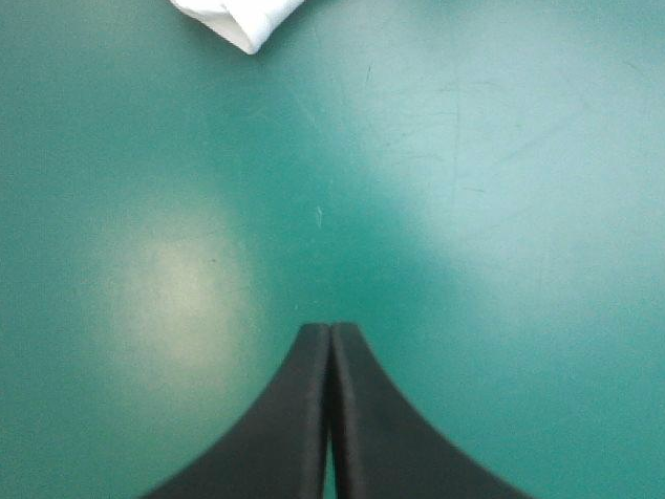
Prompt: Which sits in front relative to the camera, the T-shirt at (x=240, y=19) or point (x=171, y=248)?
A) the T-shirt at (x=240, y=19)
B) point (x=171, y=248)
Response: A

